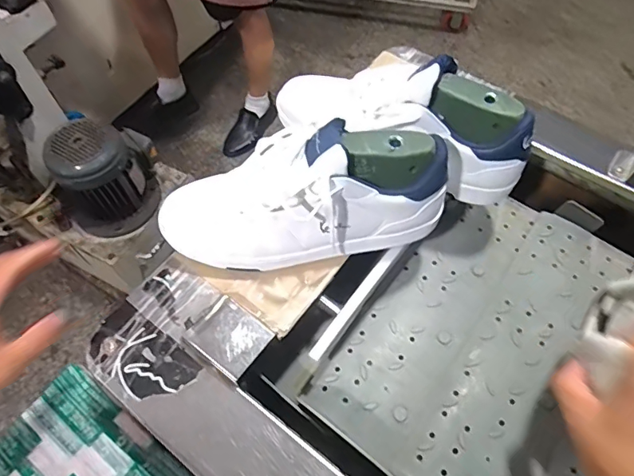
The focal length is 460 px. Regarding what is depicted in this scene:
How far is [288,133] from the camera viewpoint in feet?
1.522

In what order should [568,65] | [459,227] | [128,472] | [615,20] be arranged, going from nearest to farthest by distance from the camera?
[128,472]
[459,227]
[568,65]
[615,20]

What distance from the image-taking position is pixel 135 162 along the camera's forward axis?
1.103m

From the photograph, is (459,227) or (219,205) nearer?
(219,205)

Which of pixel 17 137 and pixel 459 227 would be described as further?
pixel 17 137

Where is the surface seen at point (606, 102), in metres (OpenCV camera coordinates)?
(1.045, -0.488, 1.656)

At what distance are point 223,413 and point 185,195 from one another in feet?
0.736

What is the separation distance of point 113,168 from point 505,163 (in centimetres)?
83.0

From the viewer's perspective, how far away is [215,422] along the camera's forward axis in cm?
42.2

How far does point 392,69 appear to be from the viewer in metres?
0.488

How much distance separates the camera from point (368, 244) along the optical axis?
490mm

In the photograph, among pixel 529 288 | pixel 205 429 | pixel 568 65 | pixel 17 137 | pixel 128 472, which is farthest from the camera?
pixel 568 65

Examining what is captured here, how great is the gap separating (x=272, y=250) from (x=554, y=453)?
339 millimetres

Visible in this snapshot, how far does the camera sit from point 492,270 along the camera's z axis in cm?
55.7

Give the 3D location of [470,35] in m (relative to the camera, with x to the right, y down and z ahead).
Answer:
(0.604, -0.798, 1.810)

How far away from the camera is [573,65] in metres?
1.686

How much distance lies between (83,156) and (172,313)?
68.9cm

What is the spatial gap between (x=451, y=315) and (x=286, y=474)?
25.2 cm

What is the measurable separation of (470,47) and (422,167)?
159.4 cm

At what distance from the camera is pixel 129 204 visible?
1097mm

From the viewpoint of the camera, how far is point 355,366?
0.507m

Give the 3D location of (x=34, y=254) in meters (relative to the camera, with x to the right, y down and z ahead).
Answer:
(-0.261, 0.015, 0.424)

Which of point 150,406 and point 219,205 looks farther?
point 219,205
